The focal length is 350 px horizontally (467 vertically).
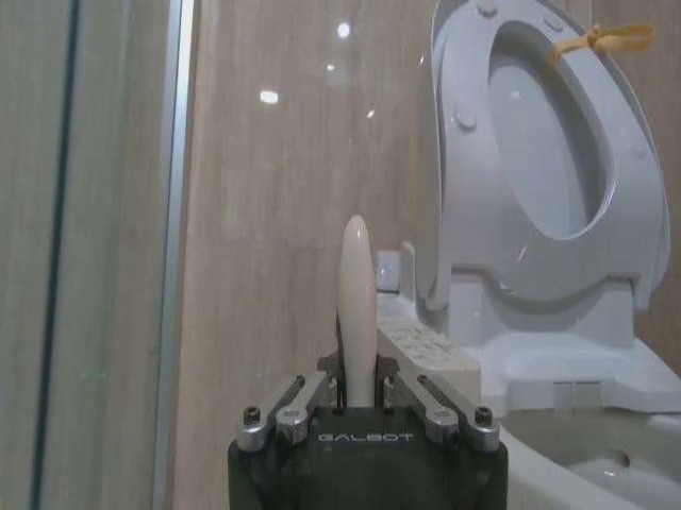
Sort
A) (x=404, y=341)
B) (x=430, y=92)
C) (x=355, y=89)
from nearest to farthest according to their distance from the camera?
(x=404, y=341)
(x=430, y=92)
(x=355, y=89)

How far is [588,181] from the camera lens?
1.860 ft

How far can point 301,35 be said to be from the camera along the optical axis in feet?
2.24

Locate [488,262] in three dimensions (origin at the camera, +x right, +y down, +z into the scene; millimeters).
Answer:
(208, 1, 491)

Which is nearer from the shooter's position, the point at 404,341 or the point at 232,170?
the point at 404,341

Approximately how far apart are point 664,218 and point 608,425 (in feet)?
0.85

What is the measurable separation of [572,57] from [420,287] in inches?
16.59

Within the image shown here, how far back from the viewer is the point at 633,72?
82.2 centimetres

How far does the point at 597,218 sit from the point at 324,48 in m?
0.53

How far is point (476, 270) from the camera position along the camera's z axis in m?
0.50

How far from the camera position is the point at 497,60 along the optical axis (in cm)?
61.9

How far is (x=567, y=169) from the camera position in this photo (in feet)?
1.95

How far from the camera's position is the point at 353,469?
115mm

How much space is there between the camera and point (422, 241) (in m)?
0.52

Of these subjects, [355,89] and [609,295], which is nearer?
[609,295]

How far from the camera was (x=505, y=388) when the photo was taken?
0.44 m

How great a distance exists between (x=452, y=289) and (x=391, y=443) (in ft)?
1.30

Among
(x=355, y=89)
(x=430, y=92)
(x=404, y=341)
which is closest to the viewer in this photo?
(x=404, y=341)

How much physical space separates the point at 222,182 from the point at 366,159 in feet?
0.90

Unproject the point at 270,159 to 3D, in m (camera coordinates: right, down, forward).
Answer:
(-0.134, -0.143, 0.643)

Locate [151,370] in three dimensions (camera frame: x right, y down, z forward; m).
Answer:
(-0.304, 0.129, 0.547)

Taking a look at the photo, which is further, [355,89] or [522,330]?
[355,89]

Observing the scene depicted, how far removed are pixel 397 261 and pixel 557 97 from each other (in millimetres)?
361
